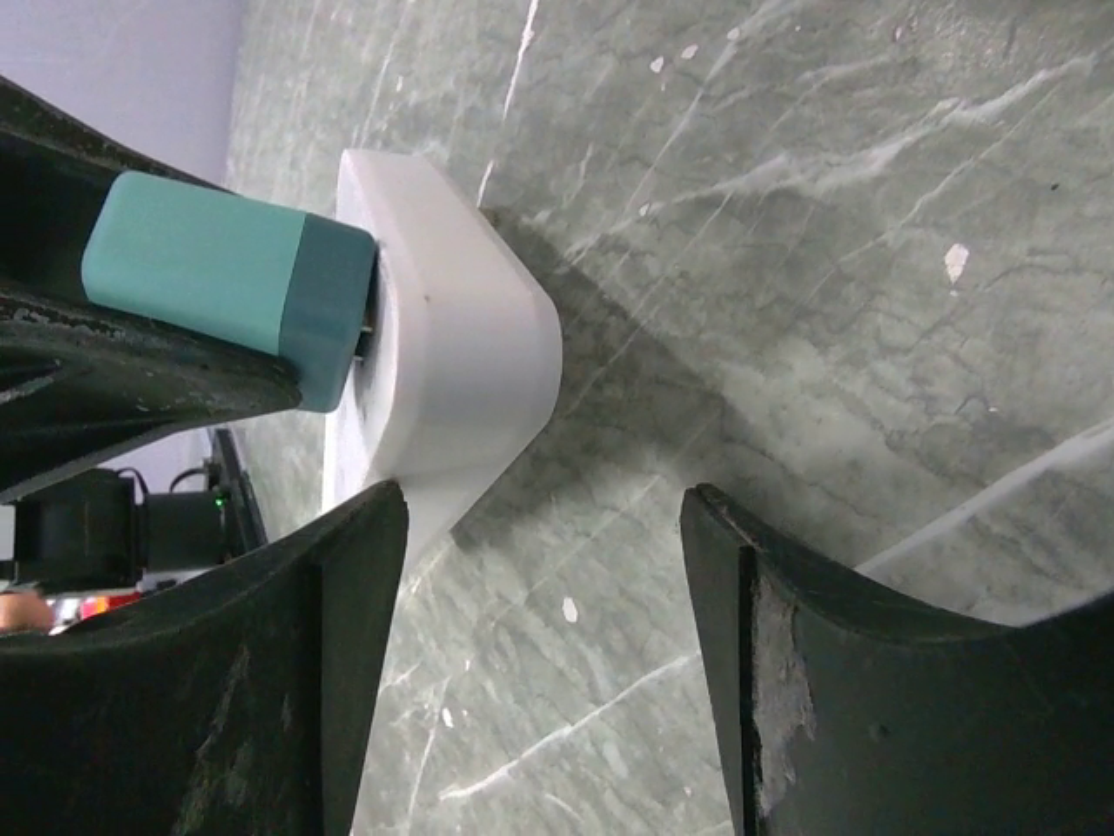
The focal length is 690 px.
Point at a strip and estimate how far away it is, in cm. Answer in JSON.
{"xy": [453, 349], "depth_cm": 11.8}
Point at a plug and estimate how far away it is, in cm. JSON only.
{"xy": [227, 279], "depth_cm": 11.8}
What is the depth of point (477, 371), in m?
0.120
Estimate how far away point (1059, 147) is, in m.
0.099
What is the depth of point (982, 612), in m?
0.106
